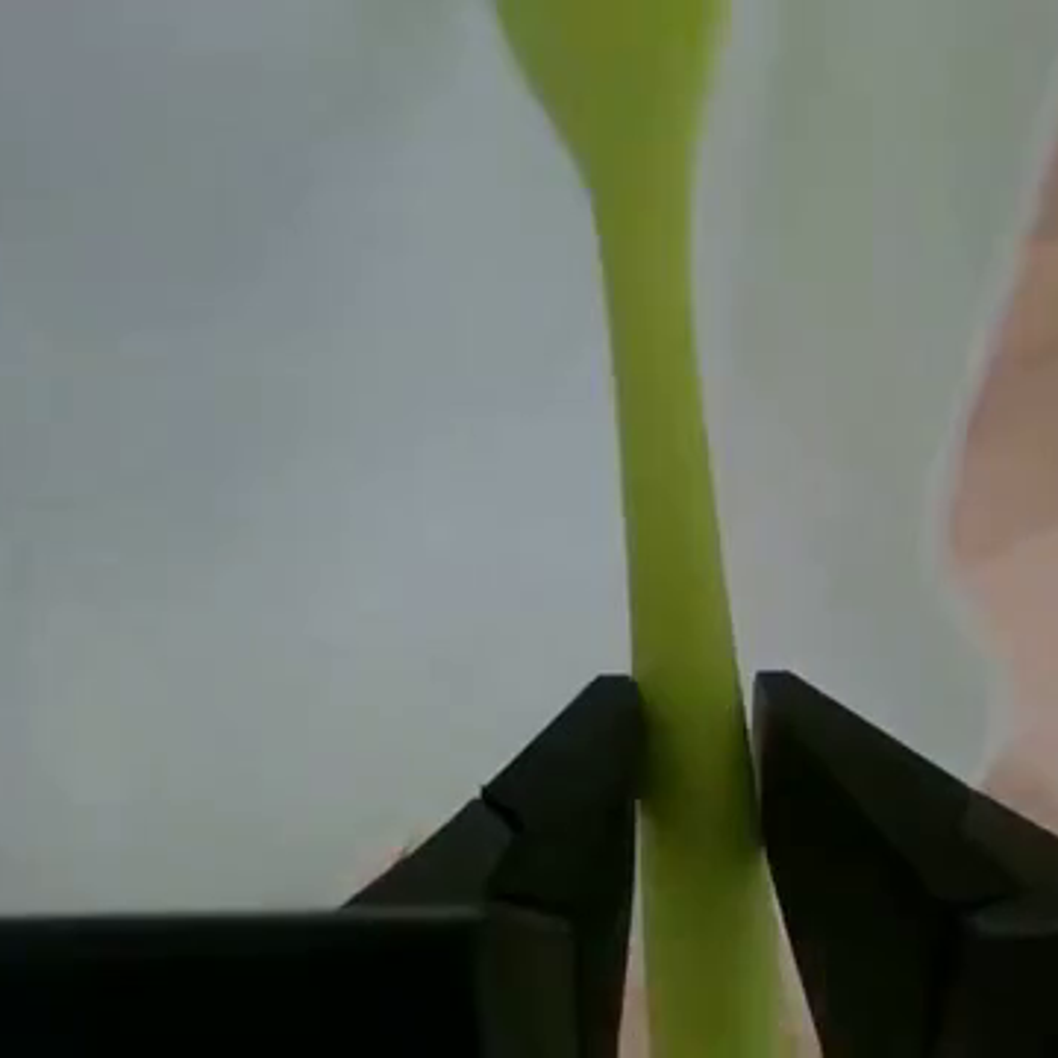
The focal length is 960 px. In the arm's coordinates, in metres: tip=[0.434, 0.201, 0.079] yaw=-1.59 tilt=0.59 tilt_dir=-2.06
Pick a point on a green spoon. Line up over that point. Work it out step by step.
Green spoon: pixel (612, 54)
Where the gripper would land: (434, 437)
Offset right in the image ~ 0.024 m
Offset up in the image ~ 0.059 m
Image right, in the arm's axes = (cos(yaw), sin(yaw)) = (cos(-1.59), sin(-1.59)) = (-0.019, -1.000)
Image up, in the arm's axes = (-sin(yaw), cos(yaw)) = (1.000, -0.019)
Move = offset right * image right + offset up * image up = 0.024 * (-0.019, -1.000) + 0.059 * (1.000, -0.019) = (0.059, -0.025) m
Goal = tip + move = (0.434, 0.201) + (0.059, -0.025) = (0.493, 0.176) m
Distance to move = sqrt(0.059**2 + (-0.025)**2) = 0.064 m
Already lined up (within 0.02 m)? 0.064 >= 0.02, so no
